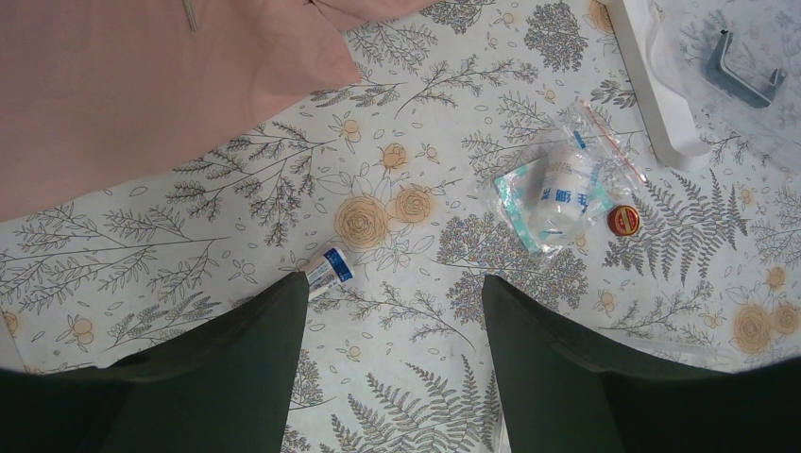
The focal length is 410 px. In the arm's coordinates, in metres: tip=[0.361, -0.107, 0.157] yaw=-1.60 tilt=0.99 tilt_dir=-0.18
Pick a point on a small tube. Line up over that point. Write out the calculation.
Small tube: pixel (329, 267)
Going straight down, the gripper lands at: (354, 276)
Gap right in the image: about -0.018 m
Gap up in the image: about 0.005 m
Image right, in the arm's axes = (cos(yaw), sin(yaw)) = (cos(-1.60), sin(-1.60)) = (-0.029, -1.000)
Image up, in the arm's axes = (-sin(yaw), cos(yaw)) = (1.000, -0.029)
Move = gap right * image right + gap up * image up = -0.018 * (-0.029, -1.000) + 0.005 * (1.000, -0.029) = (0.006, 0.018) m
New position = tip + move = (0.361, -0.107) + (0.006, 0.018) = (0.367, -0.089) m
Length of the move = sqrt(0.006^2 + 0.018^2) = 0.019 m
Lined up before the move (within 0.02 m)? 0.019 < 0.02, so yes
